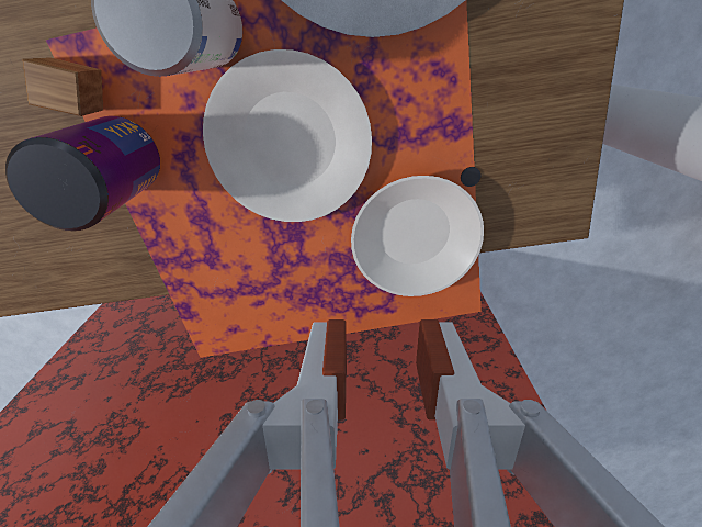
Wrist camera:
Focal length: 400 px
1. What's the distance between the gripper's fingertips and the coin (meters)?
About 0.32 m.
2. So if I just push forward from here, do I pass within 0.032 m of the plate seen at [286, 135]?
Nope.
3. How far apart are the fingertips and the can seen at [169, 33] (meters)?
About 0.23 m.
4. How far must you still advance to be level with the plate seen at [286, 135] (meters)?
About 0.29 m.
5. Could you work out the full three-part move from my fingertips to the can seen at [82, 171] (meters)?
0.21 m to the left, then 0.01 m up, then 0.18 m forward.
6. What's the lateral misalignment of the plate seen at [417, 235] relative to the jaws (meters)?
0.06 m to the right.
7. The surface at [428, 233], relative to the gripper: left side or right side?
Right.
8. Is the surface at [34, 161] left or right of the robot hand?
Left.
